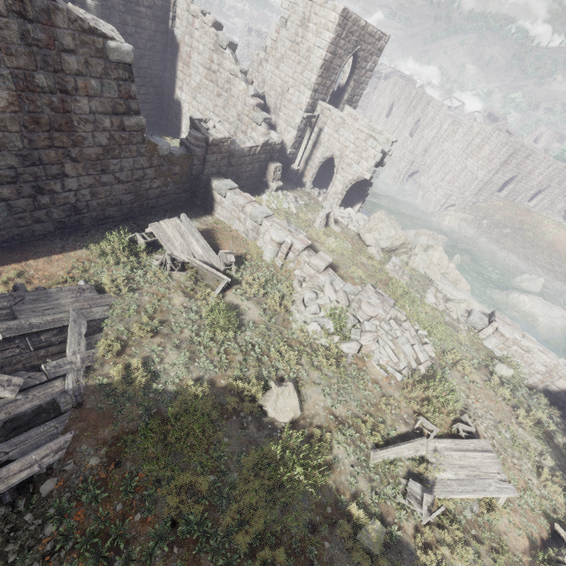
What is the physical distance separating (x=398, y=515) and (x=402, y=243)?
14.3 meters

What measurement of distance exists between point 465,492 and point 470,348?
22.6 feet

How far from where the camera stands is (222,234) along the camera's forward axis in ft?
42.5

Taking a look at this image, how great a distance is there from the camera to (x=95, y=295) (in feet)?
26.9

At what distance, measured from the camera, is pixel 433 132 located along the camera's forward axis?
41438 millimetres

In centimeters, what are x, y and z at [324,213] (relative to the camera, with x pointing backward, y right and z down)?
(-1605, 233, -394)

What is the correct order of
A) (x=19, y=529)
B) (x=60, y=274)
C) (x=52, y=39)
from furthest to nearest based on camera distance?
(x=60, y=274), (x=52, y=39), (x=19, y=529)

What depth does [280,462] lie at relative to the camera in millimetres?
6223

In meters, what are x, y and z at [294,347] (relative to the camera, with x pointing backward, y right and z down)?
(-9.30, 0.36, 2.11)

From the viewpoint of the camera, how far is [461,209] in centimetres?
3759

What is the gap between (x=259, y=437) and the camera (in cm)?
696

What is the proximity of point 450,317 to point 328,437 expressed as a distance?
9762mm

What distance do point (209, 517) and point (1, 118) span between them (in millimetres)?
10282

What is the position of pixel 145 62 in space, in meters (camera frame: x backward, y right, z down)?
(-17.05, -8.28, -13.29)

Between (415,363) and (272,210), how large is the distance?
10771 millimetres

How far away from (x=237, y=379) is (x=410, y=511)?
5252 mm

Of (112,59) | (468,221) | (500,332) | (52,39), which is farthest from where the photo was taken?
(468,221)

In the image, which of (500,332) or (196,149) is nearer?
(196,149)

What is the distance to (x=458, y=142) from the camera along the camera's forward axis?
37844 mm

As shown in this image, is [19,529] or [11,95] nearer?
[19,529]

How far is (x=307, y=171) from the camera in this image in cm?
2136

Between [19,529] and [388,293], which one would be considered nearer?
[19,529]

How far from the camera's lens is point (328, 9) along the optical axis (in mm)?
15898
